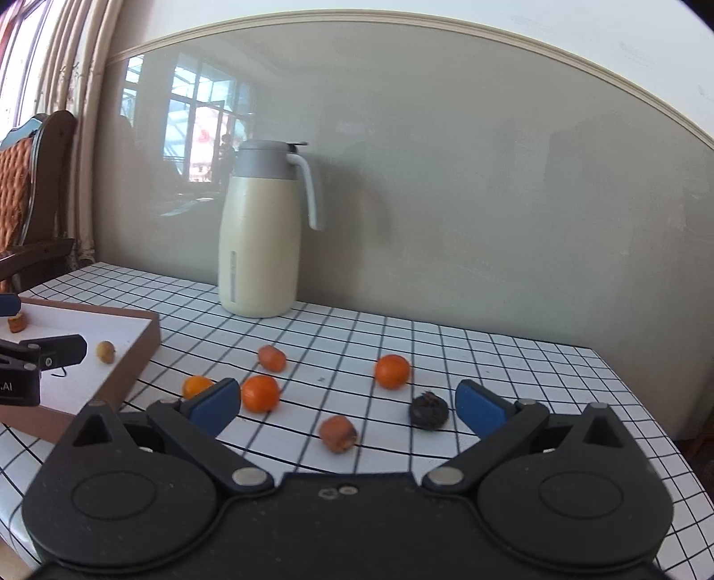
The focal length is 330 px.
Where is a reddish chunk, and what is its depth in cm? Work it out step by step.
Position in the image: (272, 358)
Edges: (258, 351), (285, 368)
Size in the image = √((285 - 258)² + (368 - 351)²) = 32 px
Physical size ≈ 3.9 cm
Depth = focal length · physical size / size in the image = 330 · 3.9 / 32 = 40.2 cm
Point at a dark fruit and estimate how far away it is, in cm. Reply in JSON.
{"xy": [428, 411], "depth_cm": 31.8}
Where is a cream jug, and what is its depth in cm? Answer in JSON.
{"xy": [260, 232], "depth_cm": 47.7}
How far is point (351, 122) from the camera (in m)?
0.534
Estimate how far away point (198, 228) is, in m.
0.648
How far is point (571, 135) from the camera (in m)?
0.460
